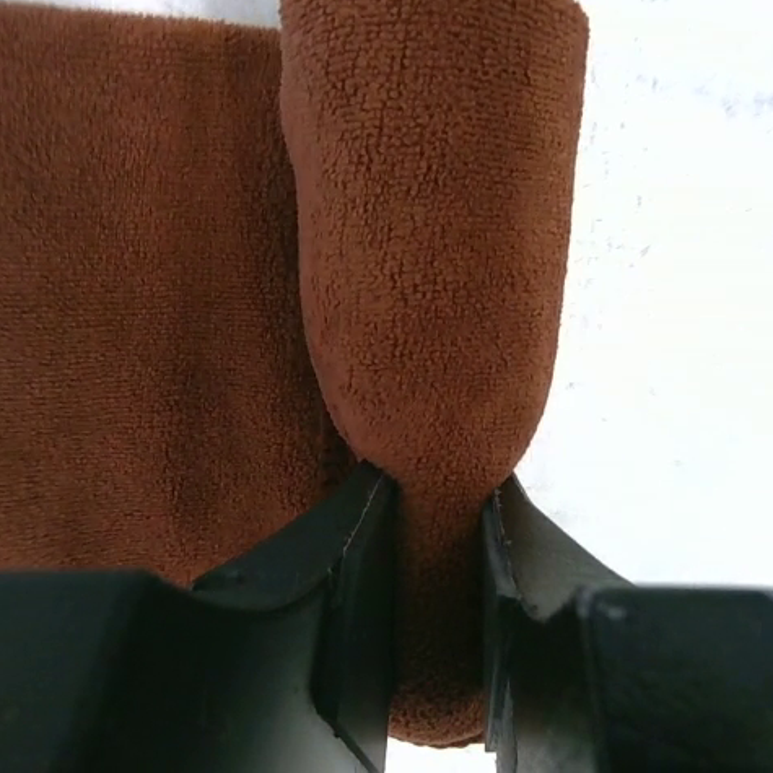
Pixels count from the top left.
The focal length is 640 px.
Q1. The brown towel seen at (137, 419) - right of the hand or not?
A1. nope

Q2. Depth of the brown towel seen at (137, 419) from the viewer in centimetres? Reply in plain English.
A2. Maybe 13.7 cm.

